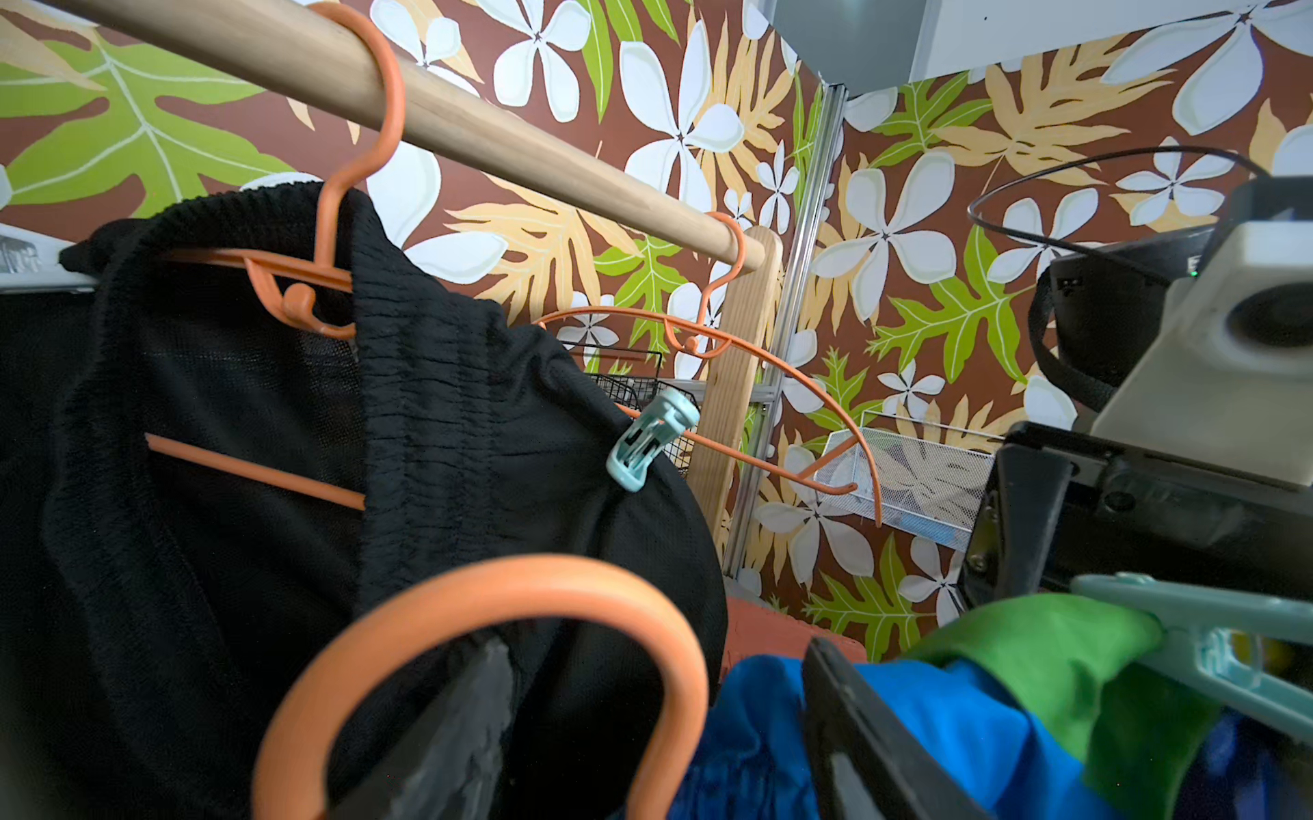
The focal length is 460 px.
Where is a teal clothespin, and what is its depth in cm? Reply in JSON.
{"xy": [667, 417], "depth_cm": 13.8}
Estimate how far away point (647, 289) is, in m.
0.68
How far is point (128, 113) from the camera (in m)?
0.32
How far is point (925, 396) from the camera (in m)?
0.77
